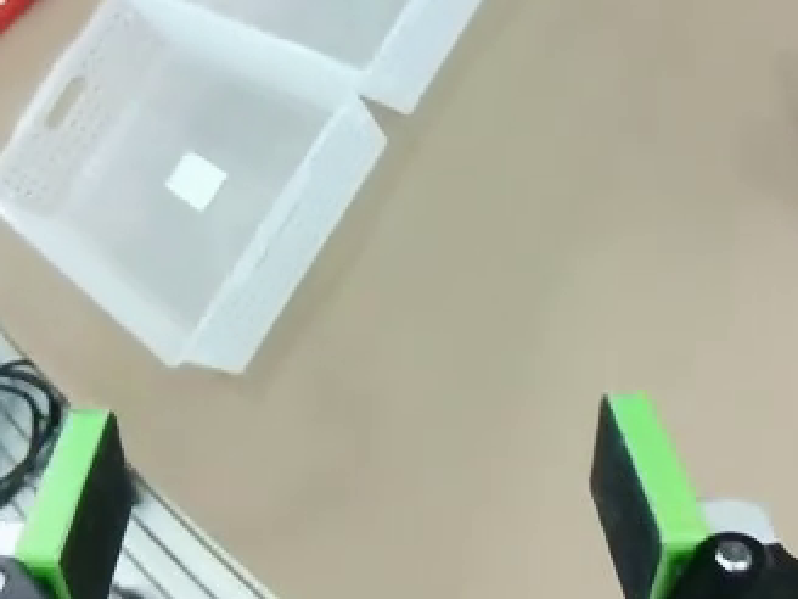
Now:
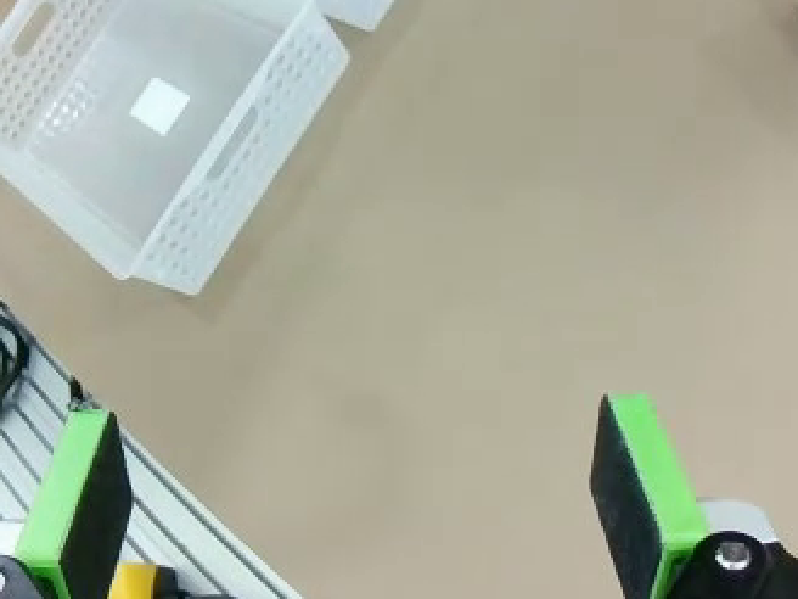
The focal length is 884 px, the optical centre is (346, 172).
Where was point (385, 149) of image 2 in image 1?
[425, 234]
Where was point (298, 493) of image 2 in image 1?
[348, 567]
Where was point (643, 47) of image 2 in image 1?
[675, 137]
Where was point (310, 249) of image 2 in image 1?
[354, 332]
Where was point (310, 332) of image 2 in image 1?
[356, 413]
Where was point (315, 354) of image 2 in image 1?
[361, 434]
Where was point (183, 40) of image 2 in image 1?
[217, 114]
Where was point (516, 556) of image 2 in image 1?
out of view
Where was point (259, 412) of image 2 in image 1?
[308, 490]
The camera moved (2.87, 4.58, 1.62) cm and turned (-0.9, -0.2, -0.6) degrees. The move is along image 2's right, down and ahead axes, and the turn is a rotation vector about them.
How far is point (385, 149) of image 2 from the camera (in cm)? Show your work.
Match in image 1: (425, 234)
Lens distortion: small
With the camera's turn undone = (425, 234) rotated by (0.9, 0.2, 0.6) degrees = (427, 221)
Shift in y = 221 − 149 = 72 px
Pixels from centre = 221 − 172 = 49 px
Depth = (focal length × move down − pixels from centre × move ahead) / shift = (884 × 4.58 − 49 × 1.62) / 72 = (4048.72 − 79.38) / 72 = 3969.34 / 72 = 55.1 cm
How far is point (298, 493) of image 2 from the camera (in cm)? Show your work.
Match in image 1: (348, 567)
Lens distortion: too large to triangulate
Depth ≈ 48.2 cm
